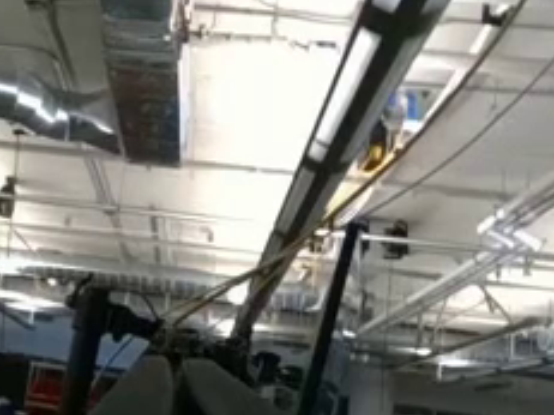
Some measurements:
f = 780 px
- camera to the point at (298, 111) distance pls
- 3.57 meters
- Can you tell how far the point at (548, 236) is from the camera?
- 4.44 meters
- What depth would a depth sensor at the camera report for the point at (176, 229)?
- 4.96 meters
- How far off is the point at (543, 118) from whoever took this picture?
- 3.56 meters
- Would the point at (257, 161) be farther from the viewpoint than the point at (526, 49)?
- yes
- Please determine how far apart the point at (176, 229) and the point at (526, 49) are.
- 2.49 meters
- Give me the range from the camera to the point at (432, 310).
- 4.99 meters
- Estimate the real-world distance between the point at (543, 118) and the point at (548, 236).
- 1.07 meters
